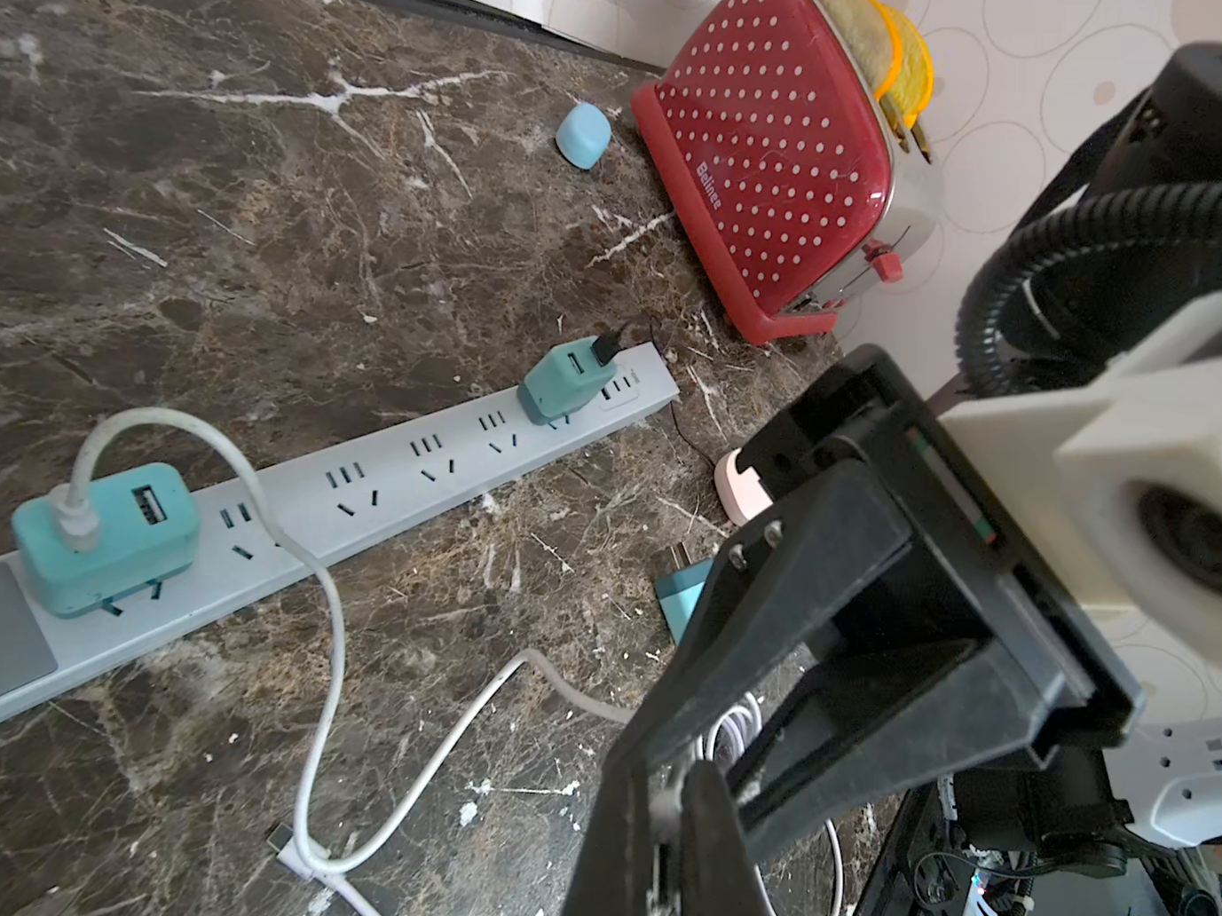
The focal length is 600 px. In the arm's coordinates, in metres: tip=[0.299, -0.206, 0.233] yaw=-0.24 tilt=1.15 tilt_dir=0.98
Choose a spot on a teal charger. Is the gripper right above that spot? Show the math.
Teal charger: pixel (143, 504)
Going straight down, the gripper lands at: (330, 831)
Gap right in the picture ≈ -0.094 m
Gap up in the picture ≈ 0.080 m
Picture right, in the arm's axes = (cos(yaw), sin(yaw)) = (cos(-0.24), sin(-0.24)) = (0.971, -0.238)
Picture up, in the arm's axes = (-sin(yaw), cos(yaw)) = (0.238, 0.971)
Move = gap right × picture right + gap up × picture up = -0.094 × (0.971, -0.238) + 0.080 × (0.238, 0.971) = (-0.072, 0.100) m
Target = tip + move = (0.299, -0.206) + (-0.072, 0.100) = (0.227, -0.106) m
Distance to move = √((-0.072)² + 0.100²) = 0.123 m
Lined up (within 0.02 m)? 0.123 ≥ 0.02, so no
